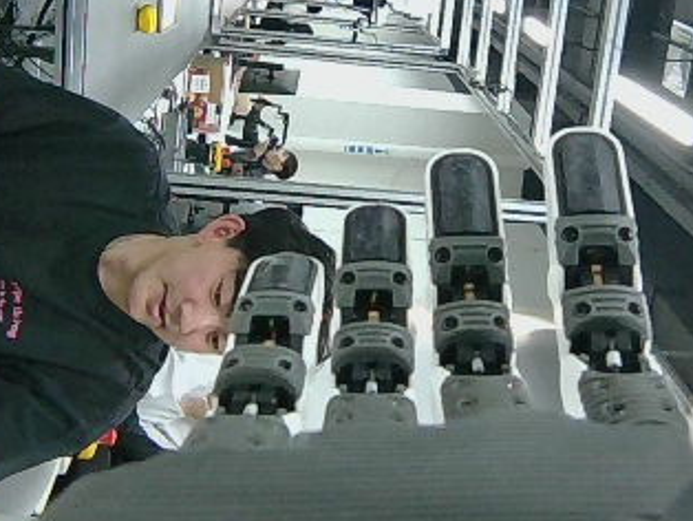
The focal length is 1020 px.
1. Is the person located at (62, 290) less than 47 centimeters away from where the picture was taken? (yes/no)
No
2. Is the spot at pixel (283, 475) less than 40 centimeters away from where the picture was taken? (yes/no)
Yes
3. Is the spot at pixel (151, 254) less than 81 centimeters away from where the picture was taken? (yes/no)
No
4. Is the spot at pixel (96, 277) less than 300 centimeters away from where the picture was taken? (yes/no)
Yes
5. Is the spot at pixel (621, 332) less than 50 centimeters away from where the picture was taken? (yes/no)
Yes
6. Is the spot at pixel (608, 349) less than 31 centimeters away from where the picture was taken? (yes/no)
Yes
